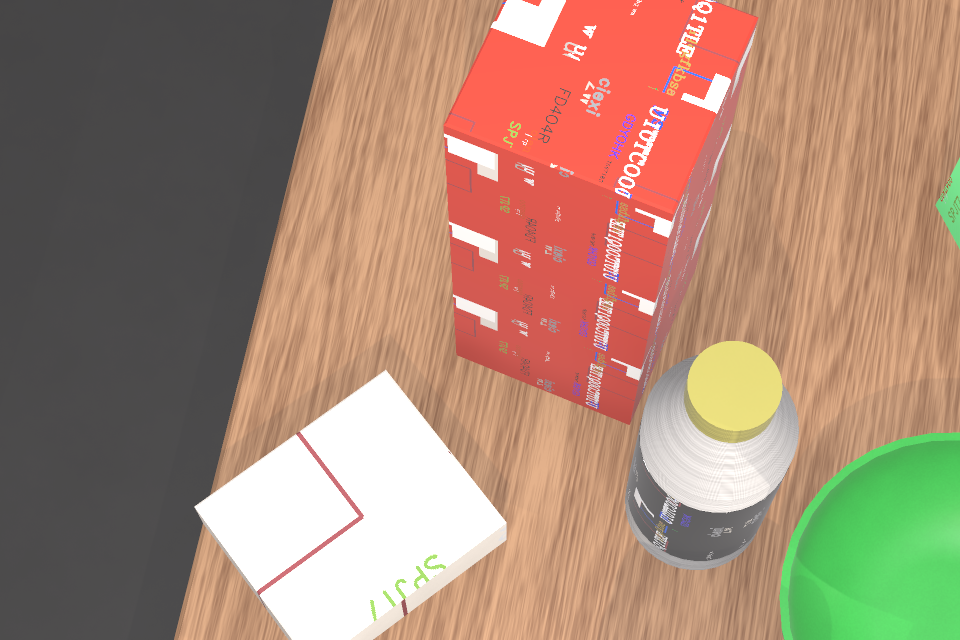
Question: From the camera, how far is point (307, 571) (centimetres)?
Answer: 73.2

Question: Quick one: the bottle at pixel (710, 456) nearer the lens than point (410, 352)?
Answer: yes

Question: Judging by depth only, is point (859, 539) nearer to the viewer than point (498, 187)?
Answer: no

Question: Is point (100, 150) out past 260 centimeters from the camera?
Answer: no

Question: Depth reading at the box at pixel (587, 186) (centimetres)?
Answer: 59.3

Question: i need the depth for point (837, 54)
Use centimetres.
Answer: 83.5

